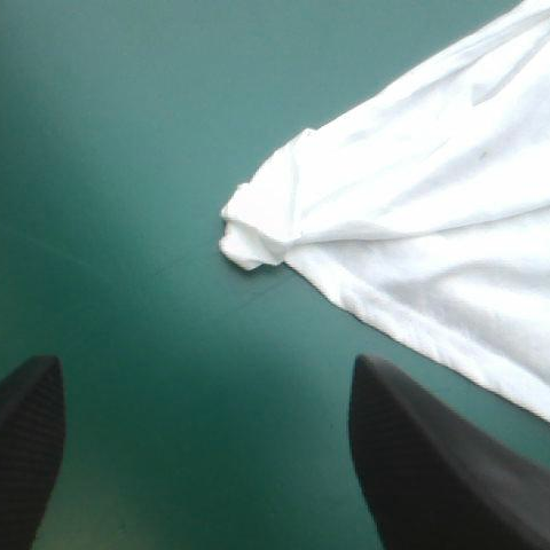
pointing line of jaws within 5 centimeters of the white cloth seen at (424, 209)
no
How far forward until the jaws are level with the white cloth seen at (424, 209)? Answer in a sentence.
The along-axis distance from the fingertips to the white cloth seen at (424, 209) works out to 8 inches.
